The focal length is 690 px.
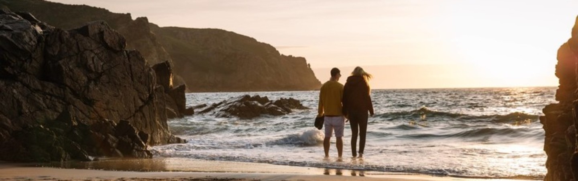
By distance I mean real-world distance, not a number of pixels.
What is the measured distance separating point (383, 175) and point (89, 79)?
7647mm

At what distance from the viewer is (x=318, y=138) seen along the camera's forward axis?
57.6ft

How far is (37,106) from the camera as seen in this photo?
1316 centimetres

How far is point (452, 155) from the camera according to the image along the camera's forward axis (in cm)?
1376

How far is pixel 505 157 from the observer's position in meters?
13.3

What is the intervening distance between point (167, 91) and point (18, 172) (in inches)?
858

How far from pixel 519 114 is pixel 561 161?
2370cm

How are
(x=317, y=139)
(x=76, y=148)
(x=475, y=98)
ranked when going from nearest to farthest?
(x=76, y=148)
(x=317, y=139)
(x=475, y=98)

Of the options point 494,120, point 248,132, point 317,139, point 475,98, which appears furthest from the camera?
point 475,98

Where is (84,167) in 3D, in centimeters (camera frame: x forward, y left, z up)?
(1078, 319, -119)

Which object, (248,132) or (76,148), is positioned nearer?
(76,148)

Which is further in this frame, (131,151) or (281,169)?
(131,151)

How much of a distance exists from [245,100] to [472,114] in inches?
559

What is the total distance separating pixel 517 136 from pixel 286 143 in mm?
6408

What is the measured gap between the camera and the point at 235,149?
52.8 feet

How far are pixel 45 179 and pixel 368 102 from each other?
6753 mm

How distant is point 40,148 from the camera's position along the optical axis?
11594 mm

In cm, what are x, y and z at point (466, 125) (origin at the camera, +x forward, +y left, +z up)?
(2398, -614, -122)

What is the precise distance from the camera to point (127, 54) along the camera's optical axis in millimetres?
16453

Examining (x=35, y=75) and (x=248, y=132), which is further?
(x=248, y=132)

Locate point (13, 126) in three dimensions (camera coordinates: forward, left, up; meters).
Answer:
(12.27, 4.87, -0.64)

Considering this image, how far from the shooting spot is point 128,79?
16094 millimetres

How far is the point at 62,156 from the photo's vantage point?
11727 mm
